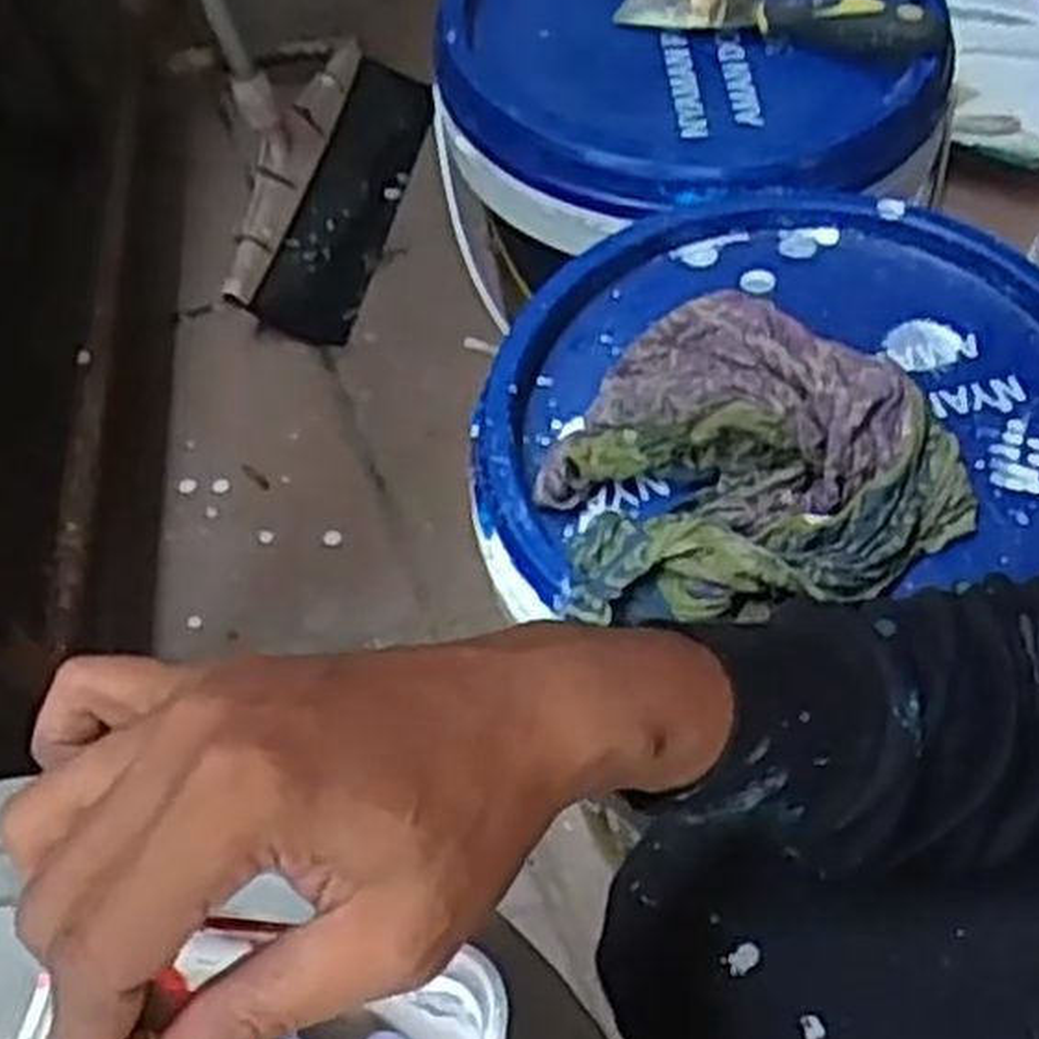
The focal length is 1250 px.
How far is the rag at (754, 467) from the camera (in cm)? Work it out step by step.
Edges: (533, 495), (976, 495)
Real size ≈ 18.9 cm
Apparent size = 976 − 533 = 443 px
Distance = focal length × real size ÷ apparent size = 1250 × 18.9 ÷ 443 = 53.3 cm
